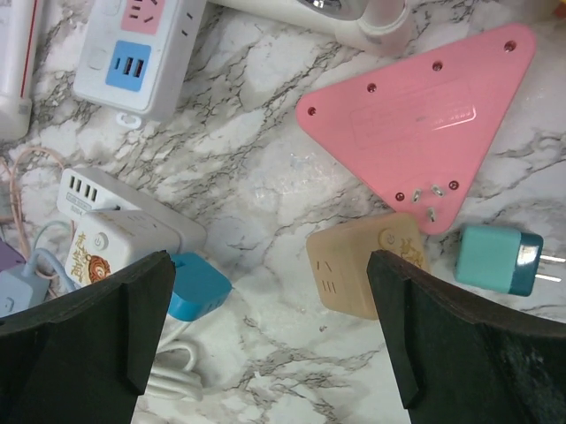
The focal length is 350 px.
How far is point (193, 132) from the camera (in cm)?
32.0
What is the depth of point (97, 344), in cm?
8.9
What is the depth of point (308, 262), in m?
0.293
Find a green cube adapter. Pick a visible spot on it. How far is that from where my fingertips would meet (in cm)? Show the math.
Where the fingertips would meet: pixel (271, 259), depth ≈ 14.9 cm
Green cube adapter: pixel (500, 258), depth ≈ 21.9 cm
Forward = object depth - fingertip depth = 21.9 - 14.9 = 7.0 cm
Right of the fingertips ≈ 14.3 cm
Down from the fingertips ≈ 0.9 cm
Distance = √(forward² + right² + down²) = √(7.0² + 14.3² + 0.9²) = 15.9 cm
